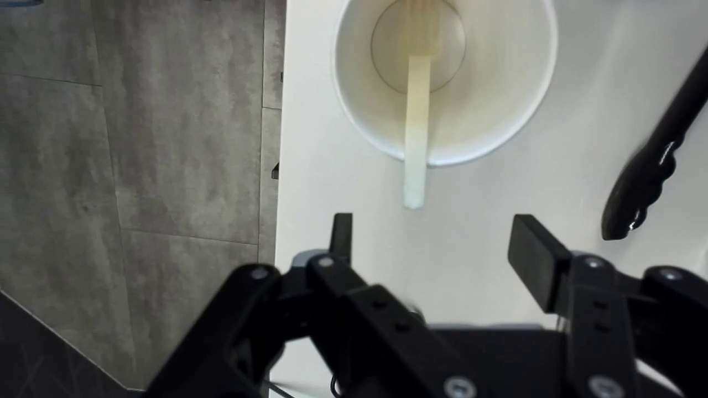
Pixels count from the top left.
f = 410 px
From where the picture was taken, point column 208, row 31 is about 109.9 cm away.
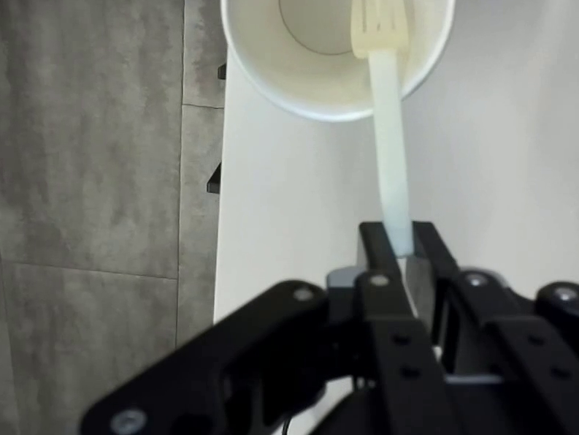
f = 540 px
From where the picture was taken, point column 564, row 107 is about 34.2 cm away.
